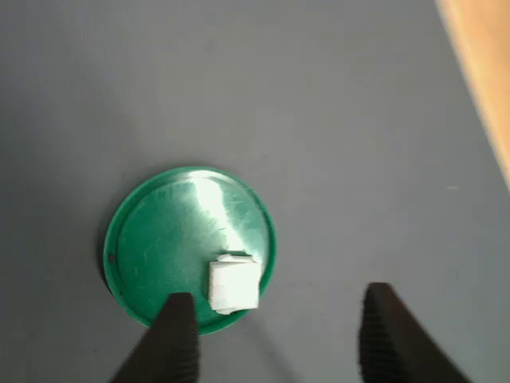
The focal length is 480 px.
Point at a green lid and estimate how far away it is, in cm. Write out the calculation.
Position in the image: (188, 215)
Endpoints: (106, 236), (274, 260)
Size in pixels = √((274 − 106)² + (260 − 236)²) = 170 px
Physical size ≈ 8.7 cm
Depth = focal length × physical size / size in pixels = 480 × 8.7 / 170 = 24.6 cm
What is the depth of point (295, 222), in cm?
26.5
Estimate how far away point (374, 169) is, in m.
0.27
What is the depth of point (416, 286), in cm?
29.1
